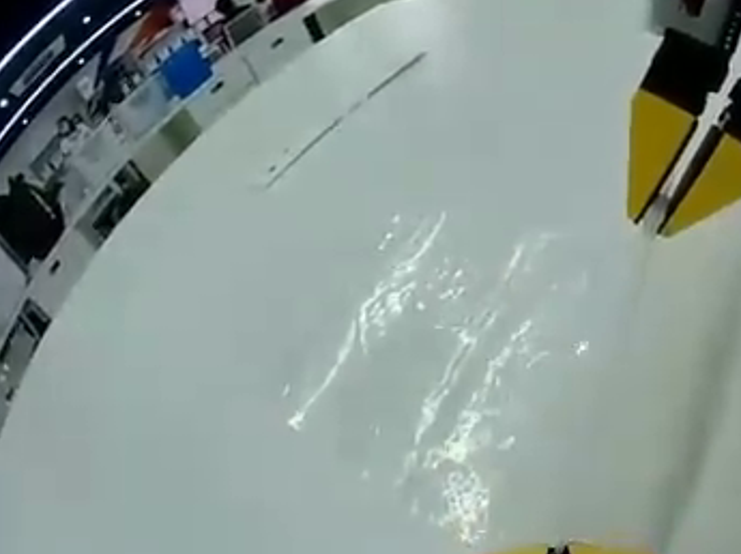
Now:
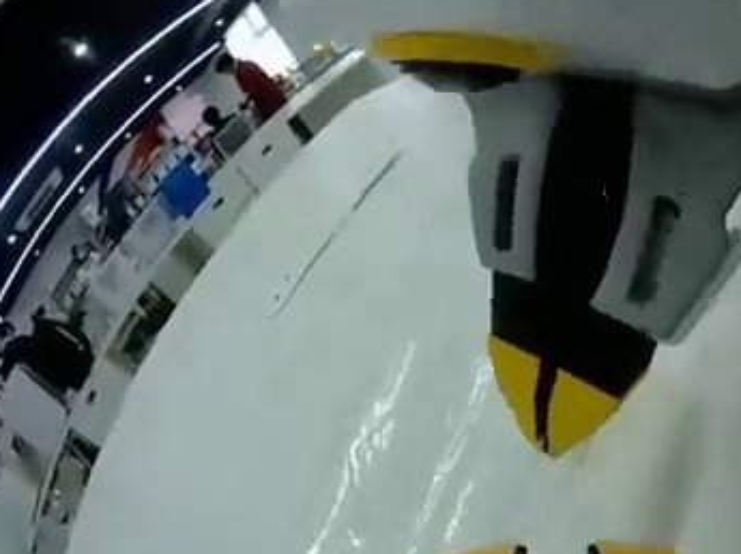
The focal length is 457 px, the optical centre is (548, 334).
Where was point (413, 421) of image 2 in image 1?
[410, 305]
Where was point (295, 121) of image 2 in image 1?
[310, 20]
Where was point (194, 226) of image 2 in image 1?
[188, 107]
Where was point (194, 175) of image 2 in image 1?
[199, 57]
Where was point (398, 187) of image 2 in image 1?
[421, 83]
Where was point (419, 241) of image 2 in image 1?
[440, 133]
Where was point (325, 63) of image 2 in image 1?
out of view
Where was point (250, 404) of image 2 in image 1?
[223, 274]
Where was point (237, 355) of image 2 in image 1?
[216, 225]
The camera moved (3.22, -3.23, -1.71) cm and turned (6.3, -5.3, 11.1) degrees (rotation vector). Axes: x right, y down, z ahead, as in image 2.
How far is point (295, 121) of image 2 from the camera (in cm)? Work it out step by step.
Same point in image 1: (310, 20)
Lens distortion: too large to triangulate
Depth by eye ≈ 245.4 cm
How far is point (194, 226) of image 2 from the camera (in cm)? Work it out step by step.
Same point in image 1: (188, 107)
Lens distortion: too large to triangulate
Depth by eye ≈ 177.5 cm
